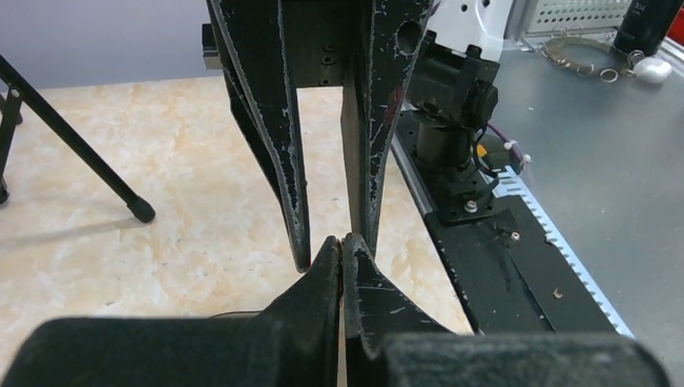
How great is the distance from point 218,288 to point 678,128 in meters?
0.630

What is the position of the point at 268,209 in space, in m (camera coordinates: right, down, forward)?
(-0.078, 0.017, 0.481)

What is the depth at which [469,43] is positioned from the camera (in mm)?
412

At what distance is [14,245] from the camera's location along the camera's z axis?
1.427 feet

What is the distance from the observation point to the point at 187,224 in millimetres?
462

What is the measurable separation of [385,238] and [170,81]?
0.410 m

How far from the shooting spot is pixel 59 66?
2.201 ft

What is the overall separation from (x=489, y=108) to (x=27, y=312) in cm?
45.3

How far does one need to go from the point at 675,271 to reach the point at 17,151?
2.385ft

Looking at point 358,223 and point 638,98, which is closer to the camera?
point 358,223

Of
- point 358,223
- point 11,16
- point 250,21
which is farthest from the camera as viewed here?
point 11,16

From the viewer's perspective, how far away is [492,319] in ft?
1.296

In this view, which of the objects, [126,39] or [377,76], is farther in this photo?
[126,39]

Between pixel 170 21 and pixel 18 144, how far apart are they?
267 mm

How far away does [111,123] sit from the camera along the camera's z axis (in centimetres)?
58.0

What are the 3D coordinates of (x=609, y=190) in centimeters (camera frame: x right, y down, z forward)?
(30.9, -0.3, 51.8)

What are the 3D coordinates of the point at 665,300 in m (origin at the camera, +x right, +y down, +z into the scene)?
(0.298, 0.098, 0.413)

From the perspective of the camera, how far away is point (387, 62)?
134 millimetres

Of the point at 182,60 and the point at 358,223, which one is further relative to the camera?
the point at 182,60

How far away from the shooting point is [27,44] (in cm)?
64.1

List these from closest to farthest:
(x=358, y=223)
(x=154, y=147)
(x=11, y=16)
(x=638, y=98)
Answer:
(x=358, y=223) → (x=154, y=147) → (x=11, y=16) → (x=638, y=98)

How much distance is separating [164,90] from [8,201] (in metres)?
0.245

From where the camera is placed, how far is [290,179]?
14.4cm
